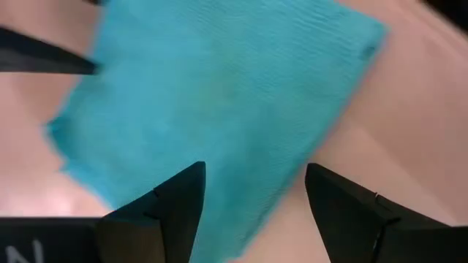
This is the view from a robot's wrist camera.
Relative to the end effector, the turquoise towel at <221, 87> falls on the left.
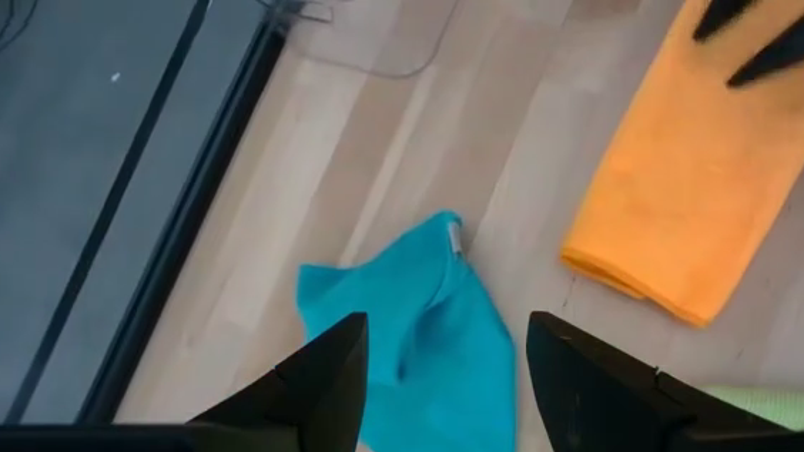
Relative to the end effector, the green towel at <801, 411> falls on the right.
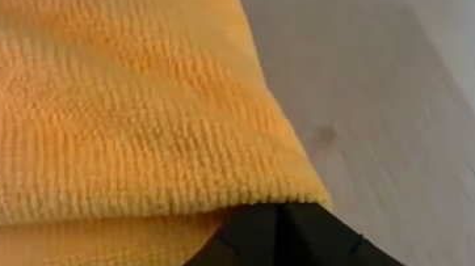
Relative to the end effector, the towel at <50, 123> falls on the left.
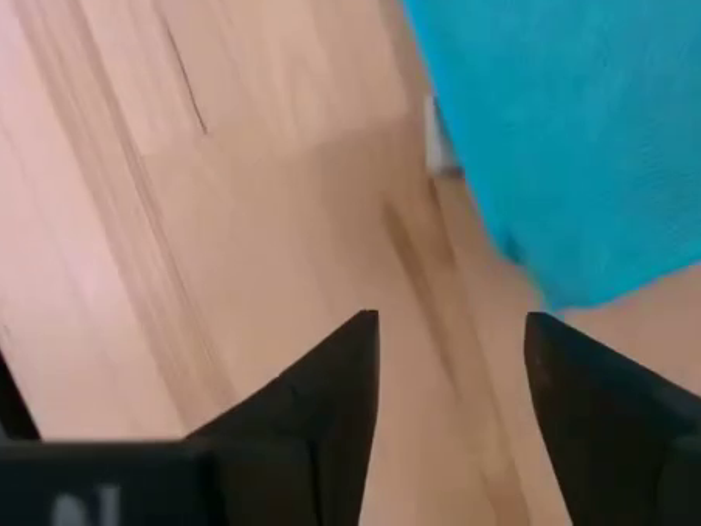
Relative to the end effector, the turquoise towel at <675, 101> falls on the right.
